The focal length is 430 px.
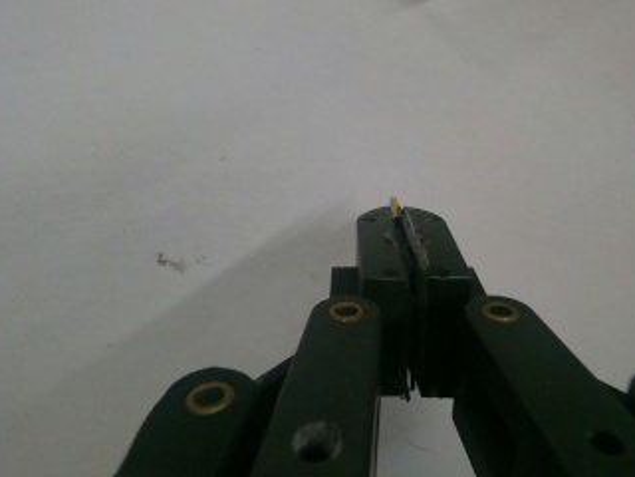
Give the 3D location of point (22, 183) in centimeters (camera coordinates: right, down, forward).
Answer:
(-7.9, -1.5, 12.2)

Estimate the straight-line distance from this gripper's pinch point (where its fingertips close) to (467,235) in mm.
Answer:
45

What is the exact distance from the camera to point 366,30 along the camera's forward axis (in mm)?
182

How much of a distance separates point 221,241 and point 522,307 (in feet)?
0.270

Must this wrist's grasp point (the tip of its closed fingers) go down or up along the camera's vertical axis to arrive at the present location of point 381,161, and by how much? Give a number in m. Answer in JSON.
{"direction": "up", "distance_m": 0.029}

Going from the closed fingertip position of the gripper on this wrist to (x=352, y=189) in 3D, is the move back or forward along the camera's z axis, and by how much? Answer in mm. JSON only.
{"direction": "forward", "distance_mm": 32}

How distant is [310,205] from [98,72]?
0.081 metres

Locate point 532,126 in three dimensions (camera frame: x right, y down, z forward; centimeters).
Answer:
(9.2, -4.8, 17.6)

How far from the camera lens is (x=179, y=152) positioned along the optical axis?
136 mm

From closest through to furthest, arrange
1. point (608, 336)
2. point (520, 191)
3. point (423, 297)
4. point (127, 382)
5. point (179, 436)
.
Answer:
point (179, 436), point (423, 297), point (127, 382), point (608, 336), point (520, 191)

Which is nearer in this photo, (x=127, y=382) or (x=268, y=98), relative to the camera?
(x=127, y=382)

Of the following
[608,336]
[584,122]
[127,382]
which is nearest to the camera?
[127,382]

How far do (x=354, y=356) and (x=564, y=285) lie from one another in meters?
0.111

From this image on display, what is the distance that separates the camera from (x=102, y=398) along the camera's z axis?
10.2 cm

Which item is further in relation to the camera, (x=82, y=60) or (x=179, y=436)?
(x=82, y=60)

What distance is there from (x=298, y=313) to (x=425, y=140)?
83 mm

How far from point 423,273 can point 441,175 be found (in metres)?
0.082

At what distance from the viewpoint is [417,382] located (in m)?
0.084

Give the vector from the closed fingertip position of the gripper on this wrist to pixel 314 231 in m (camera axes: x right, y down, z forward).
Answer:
(-0.020, -0.004, 0.022)

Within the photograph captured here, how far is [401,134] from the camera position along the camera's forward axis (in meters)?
0.158

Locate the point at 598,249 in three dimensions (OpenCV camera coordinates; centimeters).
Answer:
(10.5, 0.4, 15.2)

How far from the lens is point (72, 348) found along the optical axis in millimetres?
106

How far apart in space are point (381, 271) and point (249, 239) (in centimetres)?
5.5

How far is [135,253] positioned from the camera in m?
0.119

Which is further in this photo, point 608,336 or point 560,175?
point 560,175

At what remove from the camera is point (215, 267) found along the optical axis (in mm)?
121

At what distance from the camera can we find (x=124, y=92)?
142 millimetres
